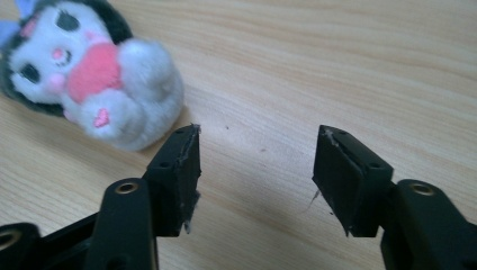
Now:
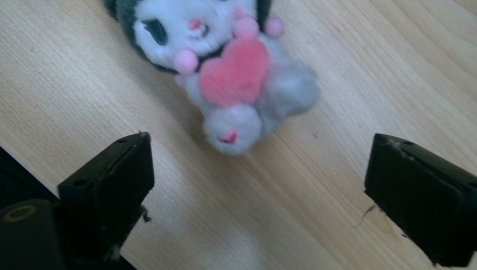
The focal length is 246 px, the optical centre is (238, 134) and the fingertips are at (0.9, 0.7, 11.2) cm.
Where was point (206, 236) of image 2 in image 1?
out of view
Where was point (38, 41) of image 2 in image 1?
out of view
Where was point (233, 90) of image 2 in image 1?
[90, 75]
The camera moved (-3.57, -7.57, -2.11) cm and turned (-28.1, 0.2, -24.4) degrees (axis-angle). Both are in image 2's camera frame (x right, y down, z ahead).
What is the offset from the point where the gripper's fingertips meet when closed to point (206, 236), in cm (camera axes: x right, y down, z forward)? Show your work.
Match in image 1: out of view, so can't triangulate
Estimated depth ≈ 14.9 cm
Right of the camera = (x - centre x) · depth / focal length = (206 - 238) · 14.9 / 246 = -1.9 cm
Down from the camera = (y - centre y) · depth / focal length = (236 - 134) · 14.9 / 246 = 6.2 cm
Offset = (right, down, depth) - fingertips = (-1.9, 6.2, 14.9) - (0.9, 0.7, 11.2) = (-2.8, 5.5, 3.7) cm
Between the fingers? no
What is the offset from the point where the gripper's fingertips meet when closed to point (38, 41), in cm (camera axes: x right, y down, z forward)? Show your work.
Match in image 1: out of view, so can't triangulate
Estimated depth ≈ 13.5 cm
Right of the camera ≈ -11.1 cm
Down from the camera ≈ -5.2 cm
Offset = (right, down, depth) - fingertips = (-11.1, -5.2, 13.5) - (0.9, 0.7, 11.2) = (-12.0, -5.9, 2.3) cm
Between the fingers? no
